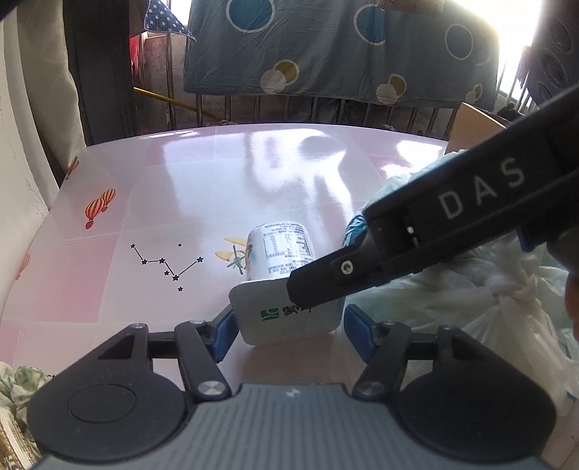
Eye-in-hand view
What's the depth of the surface at (89, 95) in this frame? Use a full sentence.
Answer: The depth of the surface at (89, 95) is 41.0 centimetres.
Answer this for the image: the surface at (223, 65) closer to the camera than the surface at (339, 215)?
Answer: No
Looking at this photo, what's the depth of the surface at (130, 311)? Use a full sentence.
Answer: In this image, the depth of the surface at (130, 311) is roughly 16.1 centimetres.
What's the depth of the surface at (84, 222) in this frame? Use a full sentence.
Answer: Along the camera's viewing axis, the surface at (84, 222) is 21.5 centimetres out.
Looking at this photo, what's the depth of the surface at (294, 65)? Use a full sentence.
Answer: The z-distance from the camera to the surface at (294, 65) is 102.5 centimetres.
Tell me if the surface at (148, 311) is beyond 8 centimetres from the camera.
Answer: Yes
